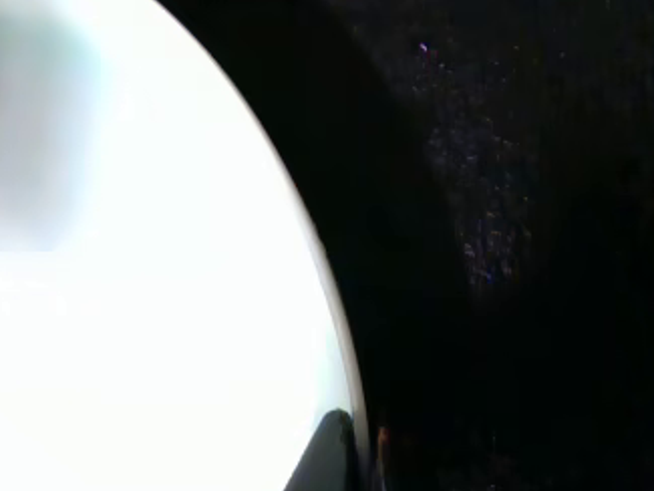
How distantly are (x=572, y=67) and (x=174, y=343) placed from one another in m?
0.083

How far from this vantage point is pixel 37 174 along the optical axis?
13.3 cm

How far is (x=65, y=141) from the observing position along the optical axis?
13.0 centimetres

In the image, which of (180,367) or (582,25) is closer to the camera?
(582,25)

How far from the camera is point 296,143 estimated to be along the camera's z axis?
113 mm

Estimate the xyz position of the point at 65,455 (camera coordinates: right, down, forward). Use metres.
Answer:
(-0.052, 0.042, 0.133)

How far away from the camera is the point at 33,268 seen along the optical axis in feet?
0.439

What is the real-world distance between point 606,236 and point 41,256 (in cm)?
10.6

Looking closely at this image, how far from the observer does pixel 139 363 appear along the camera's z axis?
0.126 metres

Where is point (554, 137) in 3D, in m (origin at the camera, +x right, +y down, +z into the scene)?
(0.035, -0.016, 0.098)

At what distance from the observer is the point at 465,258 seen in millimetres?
104

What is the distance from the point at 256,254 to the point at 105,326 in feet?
0.119

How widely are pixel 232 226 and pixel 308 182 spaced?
16 mm

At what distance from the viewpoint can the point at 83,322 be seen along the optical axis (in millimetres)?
130

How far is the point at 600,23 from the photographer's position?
95 millimetres

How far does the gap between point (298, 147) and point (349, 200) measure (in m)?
0.013

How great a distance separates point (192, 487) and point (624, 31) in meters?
0.106

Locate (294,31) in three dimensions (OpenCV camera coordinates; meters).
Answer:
(-0.005, -0.037, 0.112)

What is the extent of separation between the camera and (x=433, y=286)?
10.6cm

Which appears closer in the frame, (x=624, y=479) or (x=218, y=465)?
(x=624, y=479)

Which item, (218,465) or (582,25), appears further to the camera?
(218,465)
